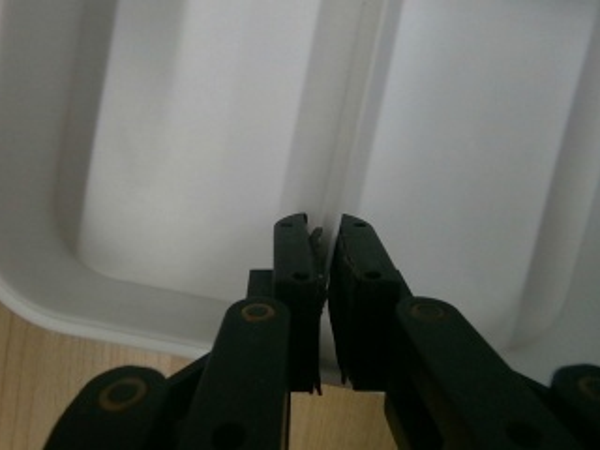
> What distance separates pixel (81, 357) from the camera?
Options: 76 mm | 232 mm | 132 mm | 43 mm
132 mm
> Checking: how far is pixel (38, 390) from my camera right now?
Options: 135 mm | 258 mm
135 mm
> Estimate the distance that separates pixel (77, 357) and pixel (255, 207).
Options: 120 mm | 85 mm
85 mm
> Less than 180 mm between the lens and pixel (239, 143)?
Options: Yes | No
Yes
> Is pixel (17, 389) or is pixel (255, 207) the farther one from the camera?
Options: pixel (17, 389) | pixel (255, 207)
pixel (17, 389)
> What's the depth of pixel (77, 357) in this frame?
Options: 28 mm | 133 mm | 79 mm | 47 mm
133 mm
